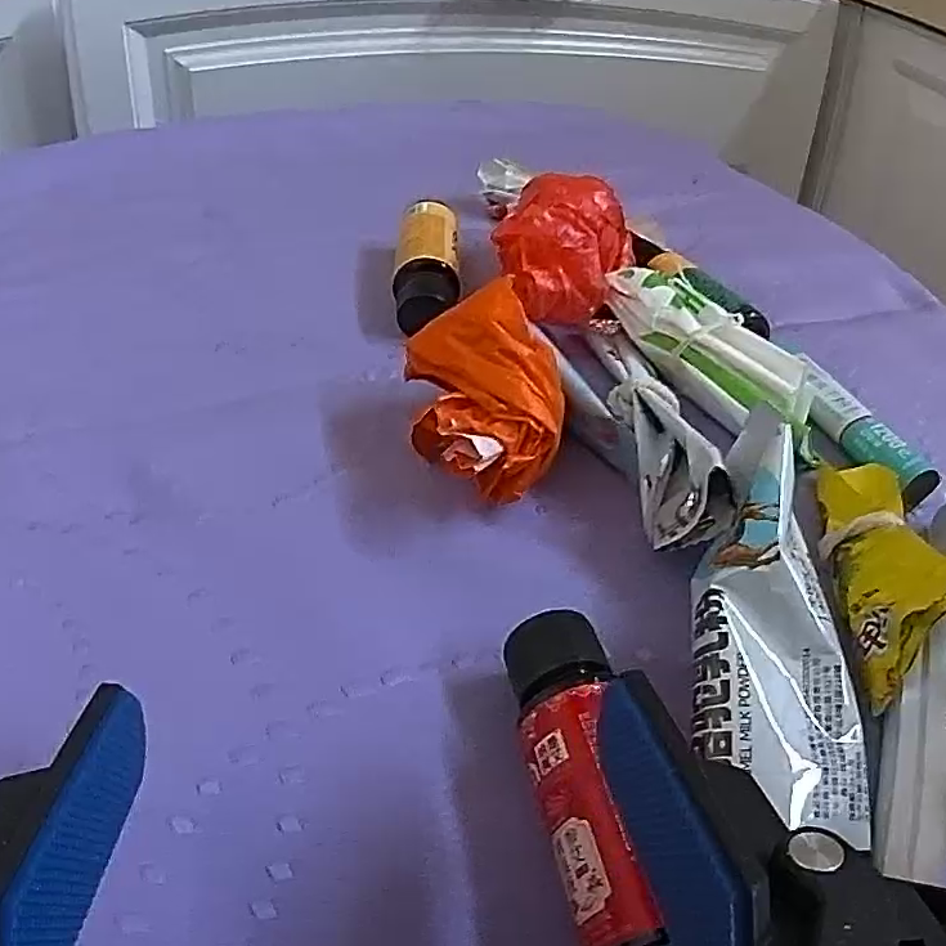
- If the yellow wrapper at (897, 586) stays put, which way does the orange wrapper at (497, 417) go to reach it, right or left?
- Right.
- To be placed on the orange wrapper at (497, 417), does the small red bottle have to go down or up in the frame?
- Up.
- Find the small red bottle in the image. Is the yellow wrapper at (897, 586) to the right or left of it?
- Right.
